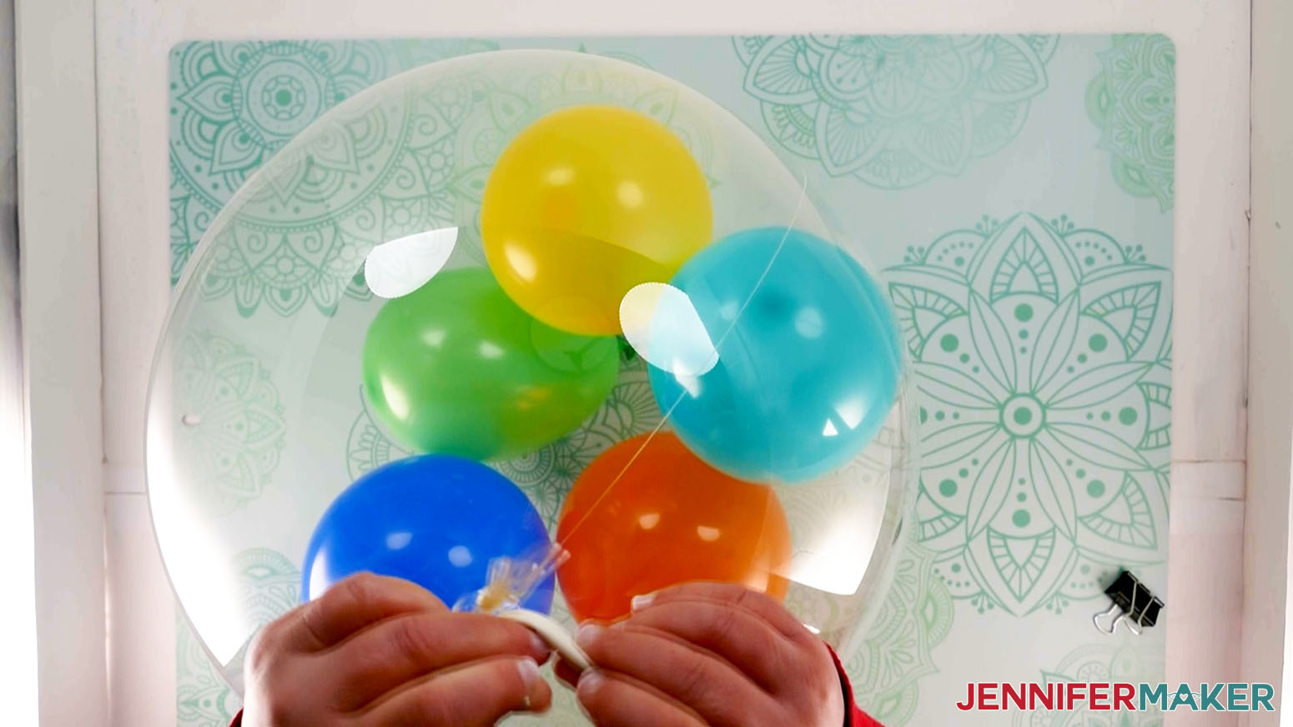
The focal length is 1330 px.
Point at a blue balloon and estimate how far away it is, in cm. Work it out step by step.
Pixel: (782, 357)
Edge pixels: (772, 480), (792, 230)
Size in the image = √((792 - 772)² + (480 - 230)²) = 251 px
True size ≈ 12.6 cm
Depth = focal length · true size / size in the image = 1330 · 12.6 / 251 = 66.8 cm
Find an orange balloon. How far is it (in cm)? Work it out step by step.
Pixel: (666, 528)
Edge pixels: (557, 533), (785, 523)
Size in the image = √((785 - 557)² + (533 - 523)²) = 228 px
True size ≈ 11.3 cm
Depth = focal length · true size / size in the image = 1330 · 11.3 / 228 = 65.9 cm
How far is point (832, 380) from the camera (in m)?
0.67
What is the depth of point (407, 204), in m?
0.68
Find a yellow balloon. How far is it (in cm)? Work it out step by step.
Pixel: (592, 214)
Edge pixels: (502, 284), (681, 142)
Size in the image = √((681 - 502)² + (284 - 142)²) = 228 px
True size ≈ 11.4 cm
Depth = focal length · true size / size in the image = 1330 · 11.4 / 228 = 66.5 cm
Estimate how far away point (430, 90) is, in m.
0.72
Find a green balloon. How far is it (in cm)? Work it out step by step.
Pixel: (480, 371)
Edge pixels: (364, 353), (609, 392)
Size in the image = √((609 - 364)² + (392 - 353)²) = 248 px
True size ≈ 12.6 cm
Depth = focal length · true size / size in the image = 1330 · 12.6 / 248 = 67.6 cm
